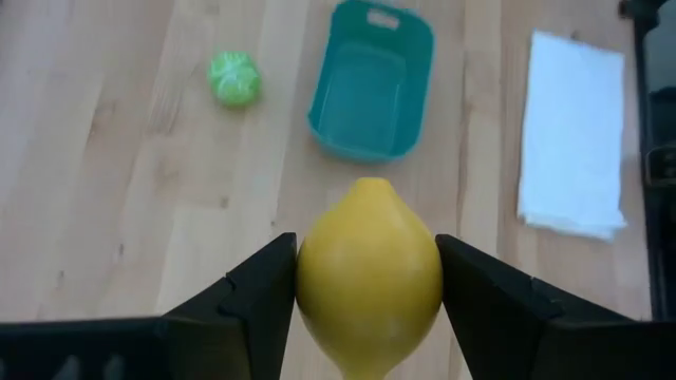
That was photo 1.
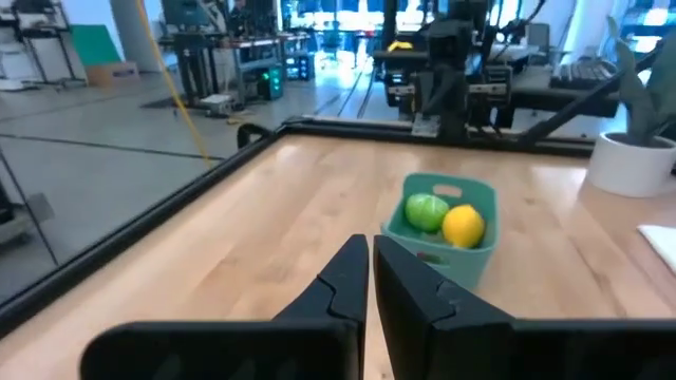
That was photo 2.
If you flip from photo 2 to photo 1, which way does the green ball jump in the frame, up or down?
up

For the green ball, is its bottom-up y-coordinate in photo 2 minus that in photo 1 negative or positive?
negative

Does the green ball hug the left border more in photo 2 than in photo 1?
no

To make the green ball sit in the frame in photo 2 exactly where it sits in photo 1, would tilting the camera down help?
yes

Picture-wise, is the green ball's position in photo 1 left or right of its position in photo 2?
left

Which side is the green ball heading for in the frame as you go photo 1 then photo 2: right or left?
right

